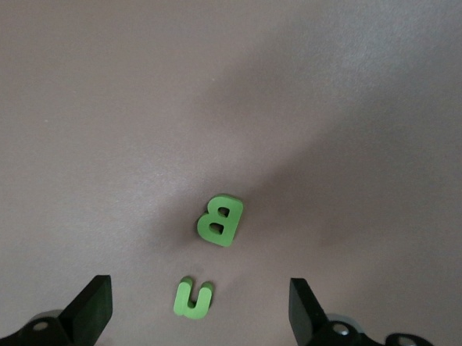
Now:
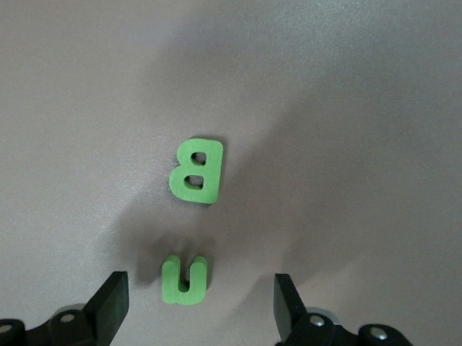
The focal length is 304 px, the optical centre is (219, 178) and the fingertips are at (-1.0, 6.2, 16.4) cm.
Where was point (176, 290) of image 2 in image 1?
[185, 305]
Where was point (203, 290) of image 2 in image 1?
[206, 308]
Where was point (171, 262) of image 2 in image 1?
[185, 283]
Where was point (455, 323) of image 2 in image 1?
out of view
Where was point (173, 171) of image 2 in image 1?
[202, 217]
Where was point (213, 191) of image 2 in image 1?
[229, 238]
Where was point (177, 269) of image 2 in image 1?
[189, 289]
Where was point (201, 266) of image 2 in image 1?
[207, 290]
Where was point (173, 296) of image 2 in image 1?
[182, 310]
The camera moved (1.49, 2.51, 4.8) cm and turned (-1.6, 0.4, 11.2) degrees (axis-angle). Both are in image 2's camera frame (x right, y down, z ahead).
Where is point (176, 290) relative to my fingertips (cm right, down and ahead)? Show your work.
Same point in image 1: (185, 305)
Lens distortion: small
Corrected for the turn = (185, 305) rotated by (1.6, -0.4, -11.2) degrees = (207, 300)
Shift in x = 207 - 176 = 31 px
Pixels from centre = 207 - 219 = -12 px
Depth = (focal length * move right - pixels from centre * move ahead) / shift = (304 * 1.49 - (-12) * 4.8) / 31 = (452.96 - (-57.6)) / 31 = 510.56 / 31 = 16.5 cm
Right of the camera = (x - centre x) * depth / focal length = (176 - 219) * 16.5 / 304 = -2.3 cm
Down from the camera = (y - centre y) * depth / focal length = (290 - 178) * 16.5 / 304 = 6.1 cm
Offset = (right, down, depth) - fingertips = (-2.3, 6.1, 16.5) - (-1.0, 6.2, 16.4) = (-1.3, -0.1, 0.1) cm
Between the fingers? yes
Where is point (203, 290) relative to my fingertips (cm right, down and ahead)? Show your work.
Same point in image 1: (206, 308)
Lens distortion: small
Corrected for the turn = (206, 308) rotated by (1.6, -0.4, -11.2) degrees = (228, 298)
Shift in x = 228 - 203 = 25 px
Pixels from centre = 228 - 219 = 9 px
Depth = (focal length * move right - pixels from centre * move ahead) / shift = (304 * 1.49 - 9 * 4.8) / 25 = (452.96 - 43.2) / 25 = 409.76 / 25 = 16.4 cm
Right of the camera = (x - centre x) * depth / focal length = (203 - 219) * 16.4 / 304 = -0.9 cm
Down from the camera = (y - centre y) * depth / focal length = (290 - 178) * 16.4 / 304 = 6.0 cm
Offset = (right, down, depth) - fingertips = (-0.9, 6.0, 16.4) - (-1.0, 6.2, 16.4) = (0.1, -0.2, 0.0) cm
Between the fingers? yes
